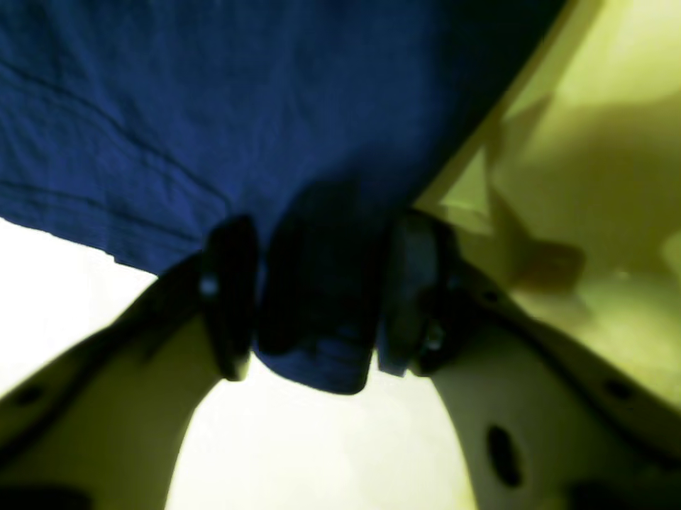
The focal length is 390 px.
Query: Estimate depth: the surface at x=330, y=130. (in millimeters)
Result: Approximately 114 mm.
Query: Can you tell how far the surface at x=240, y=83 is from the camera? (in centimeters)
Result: Approximately 12.3 cm.
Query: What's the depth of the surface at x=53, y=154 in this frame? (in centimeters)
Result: Approximately 17.0 cm.
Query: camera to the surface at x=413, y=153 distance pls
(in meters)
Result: Approximately 0.107 m.
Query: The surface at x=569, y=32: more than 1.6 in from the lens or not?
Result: Yep.
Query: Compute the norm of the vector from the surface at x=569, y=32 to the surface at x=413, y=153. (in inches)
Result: Approximately 1.8 in.
